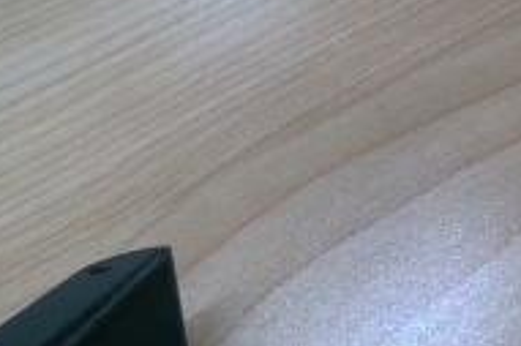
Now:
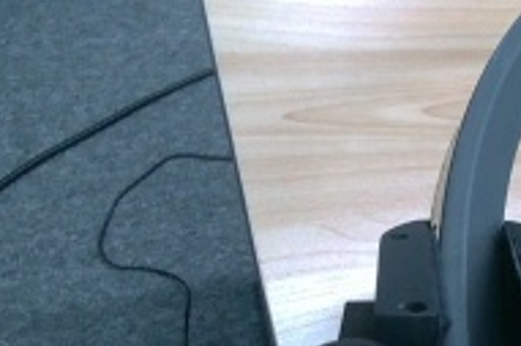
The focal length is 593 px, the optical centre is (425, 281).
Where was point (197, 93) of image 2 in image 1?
hidden
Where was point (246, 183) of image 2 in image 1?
out of view
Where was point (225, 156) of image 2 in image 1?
hidden
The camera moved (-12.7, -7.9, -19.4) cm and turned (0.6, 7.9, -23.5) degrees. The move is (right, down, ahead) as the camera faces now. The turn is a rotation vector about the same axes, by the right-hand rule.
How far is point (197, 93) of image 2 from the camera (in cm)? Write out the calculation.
Match in image 1: hidden, so can't triangulate
Estimated depth: about 97.8 cm
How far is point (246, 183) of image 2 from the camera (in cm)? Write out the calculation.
Match in image 1: out of view, so can't triangulate
Estimated depth: about 27.7 cm
